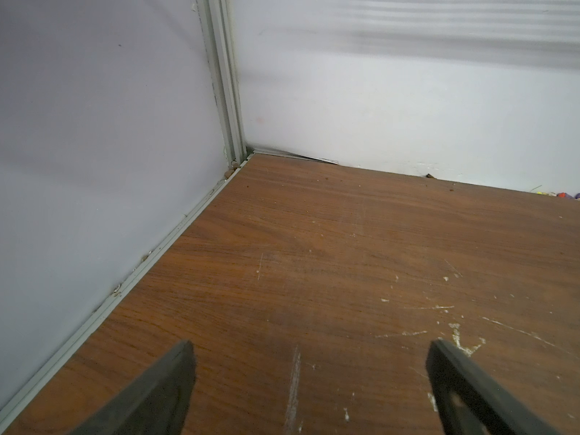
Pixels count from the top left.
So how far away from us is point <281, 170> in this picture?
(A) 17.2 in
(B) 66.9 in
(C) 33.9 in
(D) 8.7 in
A
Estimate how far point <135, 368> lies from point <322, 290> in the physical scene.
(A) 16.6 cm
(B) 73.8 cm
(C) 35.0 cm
A
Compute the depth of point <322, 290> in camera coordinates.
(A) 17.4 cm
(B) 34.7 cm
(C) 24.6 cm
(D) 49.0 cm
C
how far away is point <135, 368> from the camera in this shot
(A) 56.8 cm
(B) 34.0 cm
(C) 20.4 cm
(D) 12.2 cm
C
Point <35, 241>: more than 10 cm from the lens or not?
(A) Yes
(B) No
A
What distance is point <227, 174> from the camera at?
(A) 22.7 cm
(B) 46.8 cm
B
